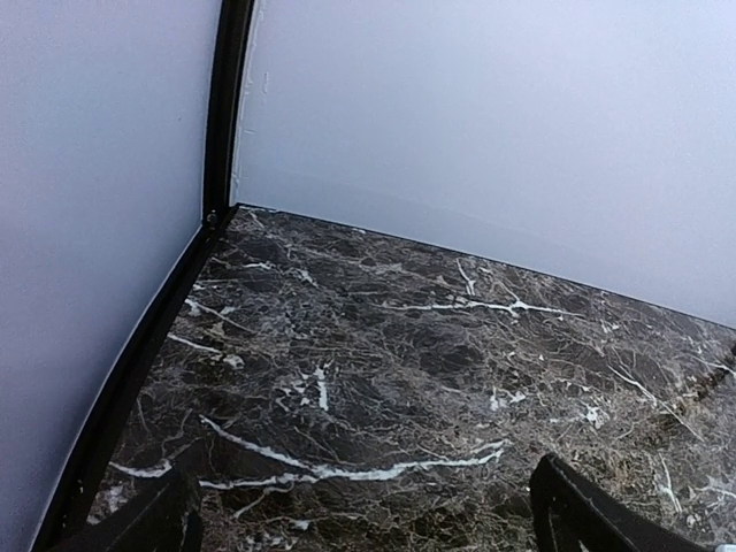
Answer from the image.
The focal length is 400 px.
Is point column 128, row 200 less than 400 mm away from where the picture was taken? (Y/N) Y.
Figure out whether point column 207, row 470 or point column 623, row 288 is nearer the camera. Point column 207, row 470.
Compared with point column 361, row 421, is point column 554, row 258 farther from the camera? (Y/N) Y.
